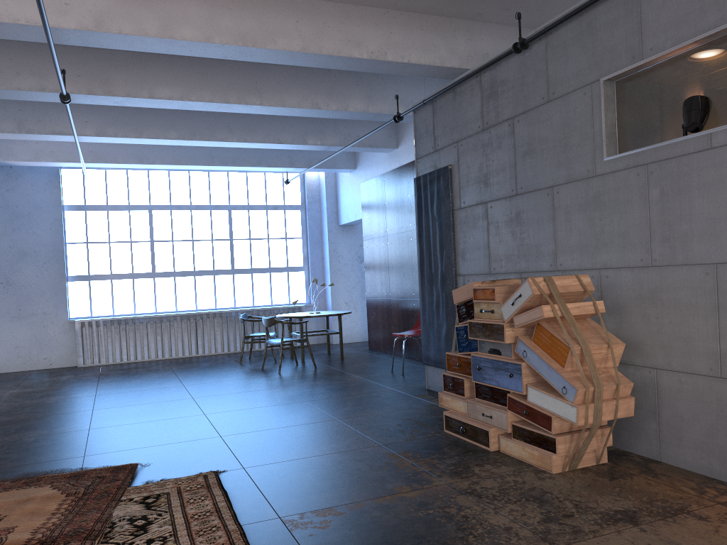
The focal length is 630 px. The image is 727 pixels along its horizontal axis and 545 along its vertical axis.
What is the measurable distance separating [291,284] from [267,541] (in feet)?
33.8

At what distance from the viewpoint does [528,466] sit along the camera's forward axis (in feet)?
14.2

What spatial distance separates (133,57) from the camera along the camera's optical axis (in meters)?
6.92

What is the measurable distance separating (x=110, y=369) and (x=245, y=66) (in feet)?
20.3

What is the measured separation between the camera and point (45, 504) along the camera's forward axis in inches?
155

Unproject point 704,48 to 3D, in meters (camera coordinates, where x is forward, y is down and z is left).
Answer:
(3.93, -1.49, -1.96)

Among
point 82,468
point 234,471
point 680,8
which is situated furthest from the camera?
point 82,468

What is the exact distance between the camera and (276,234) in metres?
13.3

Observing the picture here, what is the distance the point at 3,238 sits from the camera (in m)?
11.2

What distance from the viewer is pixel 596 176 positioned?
472 centimetres

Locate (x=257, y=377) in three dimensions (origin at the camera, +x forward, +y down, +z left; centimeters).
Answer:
(911, 132, 193)

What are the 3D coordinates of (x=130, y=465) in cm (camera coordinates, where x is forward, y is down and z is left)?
(470, 134, 194)

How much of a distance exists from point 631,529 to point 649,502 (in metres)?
0.42

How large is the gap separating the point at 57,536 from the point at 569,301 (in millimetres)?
3489

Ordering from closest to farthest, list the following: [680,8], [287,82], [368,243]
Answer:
1. [680,8]
2. [287,82]
3. [368,243]

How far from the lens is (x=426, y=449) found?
16.0 feet

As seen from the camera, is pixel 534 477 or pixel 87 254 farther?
pixel 87 254

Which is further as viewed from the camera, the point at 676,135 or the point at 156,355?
the point at 156,355

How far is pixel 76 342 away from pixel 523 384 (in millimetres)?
9660

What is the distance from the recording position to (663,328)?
4.21m

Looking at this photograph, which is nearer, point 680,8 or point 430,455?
point 680,8

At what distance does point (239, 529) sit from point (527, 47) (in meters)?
4.30

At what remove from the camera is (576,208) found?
4.92m
